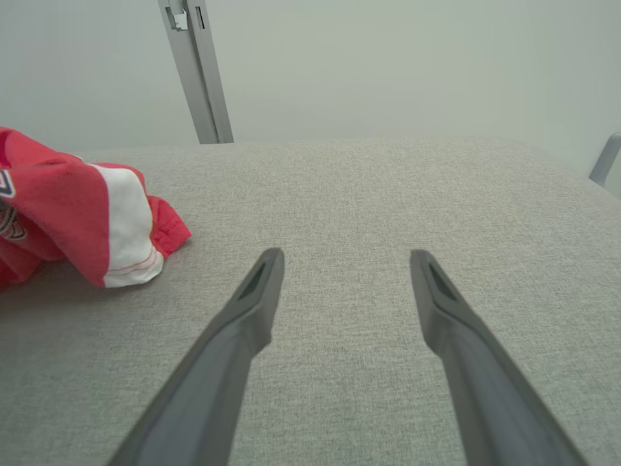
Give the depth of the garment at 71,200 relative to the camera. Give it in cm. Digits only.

16.3

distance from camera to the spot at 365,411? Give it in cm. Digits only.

15.5

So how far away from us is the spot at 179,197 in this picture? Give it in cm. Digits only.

30.2

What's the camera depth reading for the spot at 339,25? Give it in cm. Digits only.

58.8

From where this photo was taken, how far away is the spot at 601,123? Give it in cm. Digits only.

70.4

